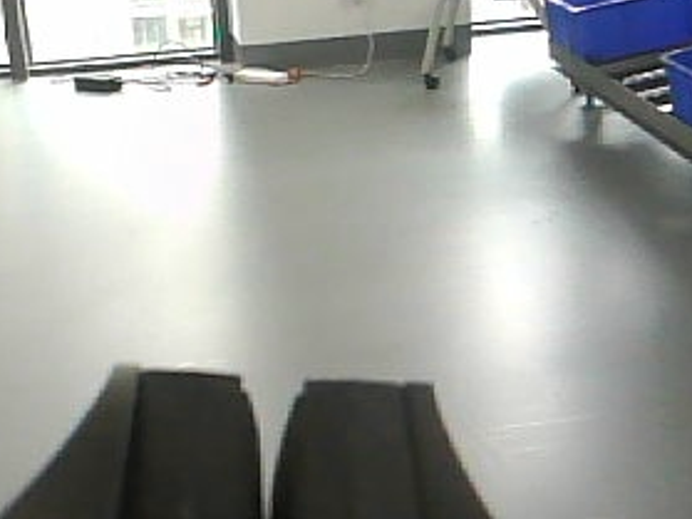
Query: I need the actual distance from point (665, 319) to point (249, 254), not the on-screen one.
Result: They're about 94.6 cm apart.
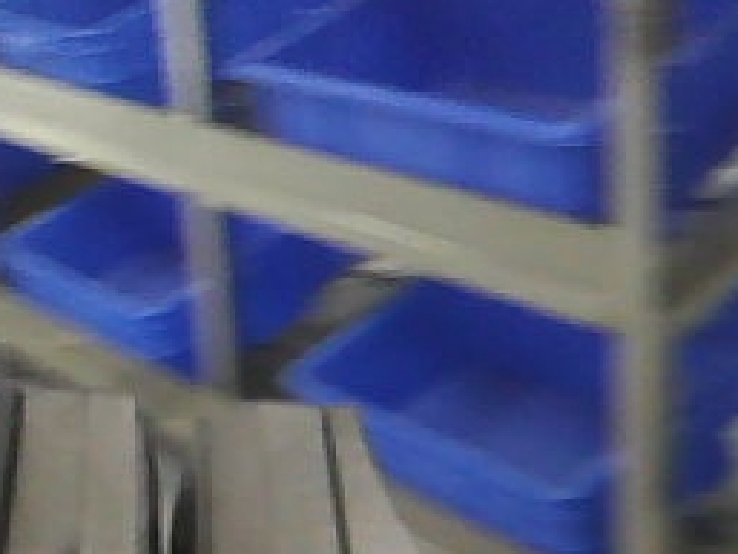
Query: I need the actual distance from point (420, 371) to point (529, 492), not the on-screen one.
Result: They're about 41.2 cm apart.
